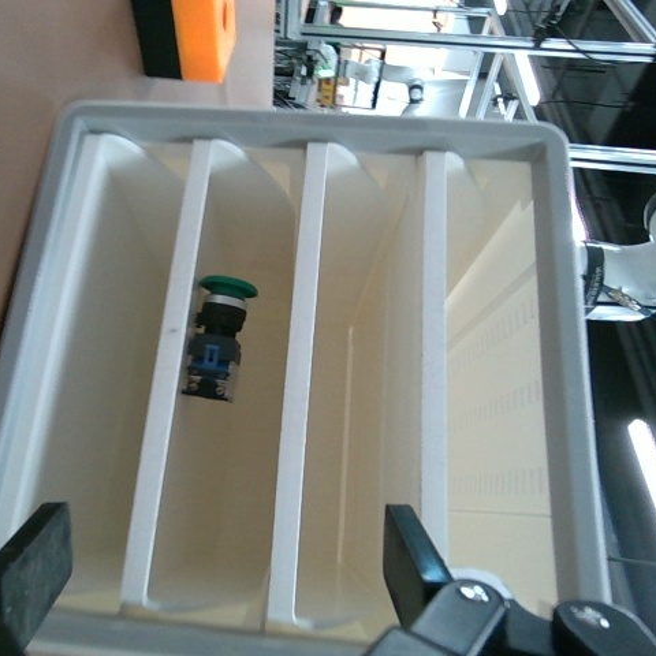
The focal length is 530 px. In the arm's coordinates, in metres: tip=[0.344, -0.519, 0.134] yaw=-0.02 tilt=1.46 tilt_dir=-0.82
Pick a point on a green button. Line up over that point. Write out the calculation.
Green button: at (217, 343)
Where the gripper would land: left of the image
Offset right in the image ≈ 0.143 m
Offset up in the image ≈ -0.090 m
Image right, in the arm's axes = (cos(yaw), sin(yaw)) = (cos(-0.02), sin(-0.02)) = (1.000, -0.020)
Image up, in the arm's axes = (-sin(yaw), cos(yaw)) = (0.020, 1.000)
Move = offset right × image right + offset up × image up = 0.143 × (1.000, -0.020) + (-0.090) × (0.020, 1.000) = (0.141, -0.093) m
Target = tip + move = (0.344, -0.519) + (0.141, -0.093) = (0.485, -0.612) m
Length of the move = √(0.141² + (-0.093)²) = 0.169 m
Lined up before the move (within 0.02 m)? 0.169 ≥ 0.02, so no
